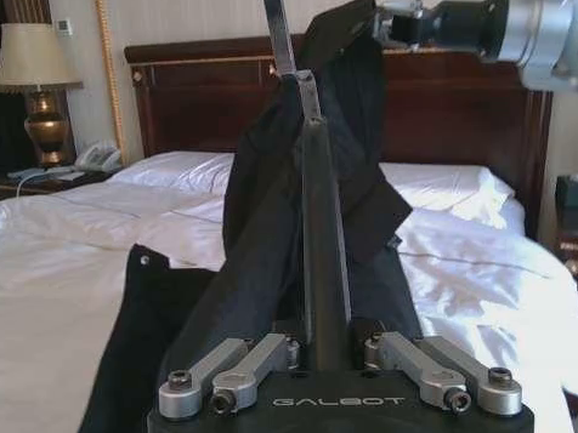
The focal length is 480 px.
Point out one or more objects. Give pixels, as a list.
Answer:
- slim black bar (321,238)

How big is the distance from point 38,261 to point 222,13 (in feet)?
4.725

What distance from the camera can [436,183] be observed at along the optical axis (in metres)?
1.606

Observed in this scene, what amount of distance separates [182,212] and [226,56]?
1.050 meters

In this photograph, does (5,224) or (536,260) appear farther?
(5,224)

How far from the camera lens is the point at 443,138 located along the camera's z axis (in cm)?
190.1

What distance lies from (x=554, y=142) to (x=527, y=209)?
0.265 m

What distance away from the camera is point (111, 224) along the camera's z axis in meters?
1.433

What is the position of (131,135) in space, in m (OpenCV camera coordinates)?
(-0.869, -0.450, 2.660)

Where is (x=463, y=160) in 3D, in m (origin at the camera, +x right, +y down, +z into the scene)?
(0.694, -0.223, 1.894)

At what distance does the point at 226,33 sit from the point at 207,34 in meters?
0.109

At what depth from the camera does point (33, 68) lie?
238.8 cm

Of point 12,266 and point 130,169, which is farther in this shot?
point 130,169

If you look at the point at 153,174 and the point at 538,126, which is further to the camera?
the point at 153,174

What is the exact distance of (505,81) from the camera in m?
1.741

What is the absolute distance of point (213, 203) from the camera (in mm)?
1512

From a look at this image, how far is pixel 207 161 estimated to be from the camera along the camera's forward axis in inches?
84.65

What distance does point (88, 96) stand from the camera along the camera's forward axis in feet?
8.936
